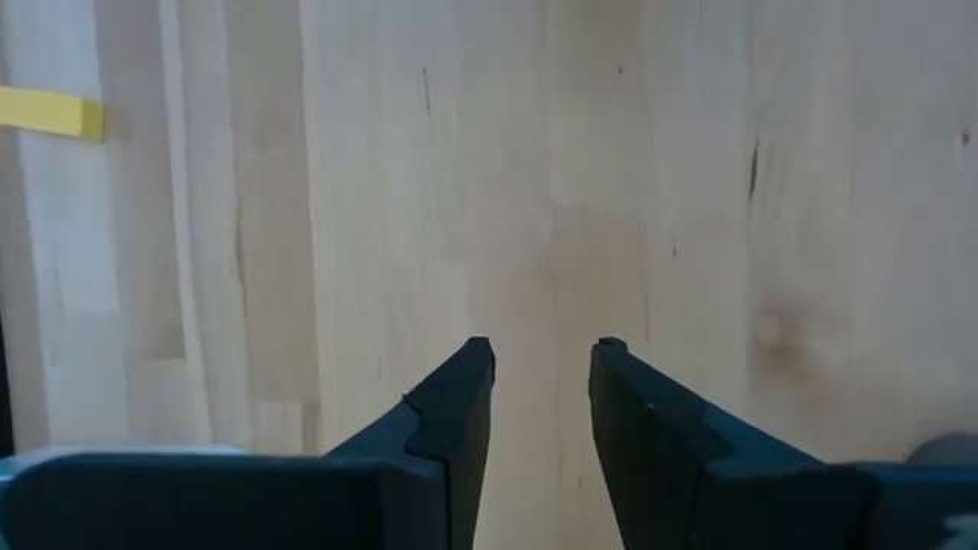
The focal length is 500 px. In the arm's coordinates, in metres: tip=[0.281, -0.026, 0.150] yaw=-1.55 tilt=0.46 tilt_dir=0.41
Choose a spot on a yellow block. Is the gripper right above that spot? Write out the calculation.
Yellow block: pixel (35, 109)
Where the gripper would land: (569, 338)
Gap right in the picture: about -0.334 m
Gap up in the picture: about 0.146 m
Picture right, in the arm's axes = (cos(yaw), sin(yaw)) = (cos(-1.55), sin(-1.55)) = (0.021, -1.000)
Picture up, in the arm's axes = (-sin(yaw), cos(yaw)) = (1.000, 0.021)
Move = gap right * picture right + gap up * picture up = -0.334 * (0.021, -1.000) + 0.146 * (1.000, 0.021) = (0.139, 0.337) m
New position = tip + move = (0.281, -0.026) + (0.139, 0.337) = (0.420, 0.311) m
Distance to move = sqrt(0.139^2 + 0.337^2) = 0.365 m
Lined up (within 0.02 m)? 0.365 >= 0.02, so no
